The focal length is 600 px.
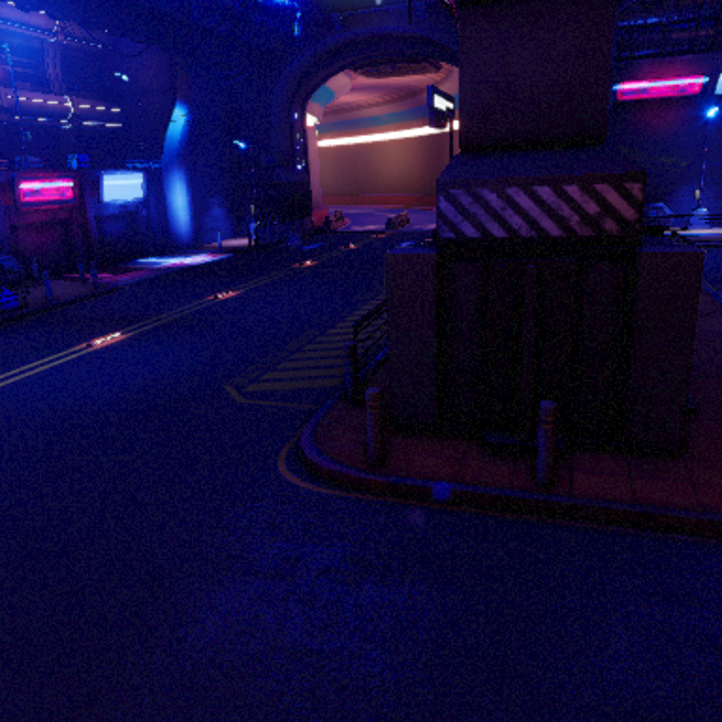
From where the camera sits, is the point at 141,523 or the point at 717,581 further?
the point at 141,523

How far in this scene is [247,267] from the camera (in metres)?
28.1

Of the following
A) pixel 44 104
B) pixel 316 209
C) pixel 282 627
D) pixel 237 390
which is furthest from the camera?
pixel 316 209

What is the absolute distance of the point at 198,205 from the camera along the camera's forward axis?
1430 inches

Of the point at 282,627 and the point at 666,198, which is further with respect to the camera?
the point at 666,198

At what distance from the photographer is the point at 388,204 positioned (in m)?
72.8

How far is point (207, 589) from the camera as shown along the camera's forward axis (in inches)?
243

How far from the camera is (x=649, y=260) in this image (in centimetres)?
747

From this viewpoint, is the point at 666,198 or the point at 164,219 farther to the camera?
the point at 164,219

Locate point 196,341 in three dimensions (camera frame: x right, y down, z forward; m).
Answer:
(-4.30, -0.53, 15.66)

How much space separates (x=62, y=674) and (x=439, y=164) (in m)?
63.6

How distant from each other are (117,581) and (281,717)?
2585 millimetres

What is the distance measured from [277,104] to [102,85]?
11.6 meters

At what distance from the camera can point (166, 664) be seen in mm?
5245

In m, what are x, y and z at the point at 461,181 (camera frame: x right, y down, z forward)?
(1.40, -2.52, 8.38)

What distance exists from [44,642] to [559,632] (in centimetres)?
467

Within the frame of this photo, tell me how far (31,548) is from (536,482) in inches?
238

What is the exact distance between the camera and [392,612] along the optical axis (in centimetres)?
575

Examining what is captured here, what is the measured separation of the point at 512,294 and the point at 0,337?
15.2 meters

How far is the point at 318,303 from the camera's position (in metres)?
19.5

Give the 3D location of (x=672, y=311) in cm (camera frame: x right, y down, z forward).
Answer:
(390, -63, 756)

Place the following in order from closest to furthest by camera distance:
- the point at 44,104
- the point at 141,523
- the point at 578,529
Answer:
the point at 578,529 < the point at 141,523 < the point at 44,104

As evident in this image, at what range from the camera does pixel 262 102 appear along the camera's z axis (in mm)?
38243
